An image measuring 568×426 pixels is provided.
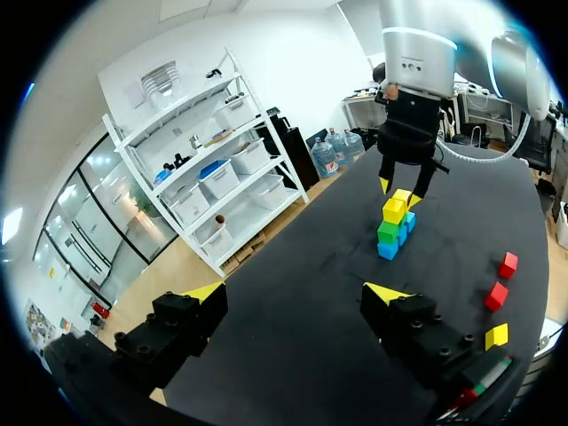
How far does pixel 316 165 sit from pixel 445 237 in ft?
6.372

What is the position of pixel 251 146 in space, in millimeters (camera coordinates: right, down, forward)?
(-338, -578, 1439)

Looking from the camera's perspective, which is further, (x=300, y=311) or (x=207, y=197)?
(x=207, y=197)

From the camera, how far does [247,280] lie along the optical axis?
1.371 feet

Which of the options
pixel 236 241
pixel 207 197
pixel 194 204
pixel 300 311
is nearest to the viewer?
pixel 300 311

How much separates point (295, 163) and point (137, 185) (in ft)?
7.850

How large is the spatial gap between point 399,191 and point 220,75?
1.534 meters

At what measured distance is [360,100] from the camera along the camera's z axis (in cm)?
194.7

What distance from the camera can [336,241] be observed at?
1.316ft

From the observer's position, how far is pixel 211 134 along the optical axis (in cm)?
158.4

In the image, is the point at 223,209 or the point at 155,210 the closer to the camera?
the point at 223,209

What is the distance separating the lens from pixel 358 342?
221 millimetres

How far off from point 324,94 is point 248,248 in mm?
2195

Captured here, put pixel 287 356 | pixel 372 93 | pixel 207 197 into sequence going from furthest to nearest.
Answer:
pixel 372 93, pixel 207 197, pixel 287 356

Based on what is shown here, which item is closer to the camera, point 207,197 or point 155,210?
point 207,197

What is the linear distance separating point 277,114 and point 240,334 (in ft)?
6.961

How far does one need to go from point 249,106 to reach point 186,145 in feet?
2.355

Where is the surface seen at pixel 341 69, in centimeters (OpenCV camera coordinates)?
(73.1, -222.2, 209.9)

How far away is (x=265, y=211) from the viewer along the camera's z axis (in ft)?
5.839

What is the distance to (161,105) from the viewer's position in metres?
0.977

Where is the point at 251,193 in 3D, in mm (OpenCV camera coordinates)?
(-399, -225, 1779)

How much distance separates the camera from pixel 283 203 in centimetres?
178.3

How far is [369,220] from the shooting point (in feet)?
1.329
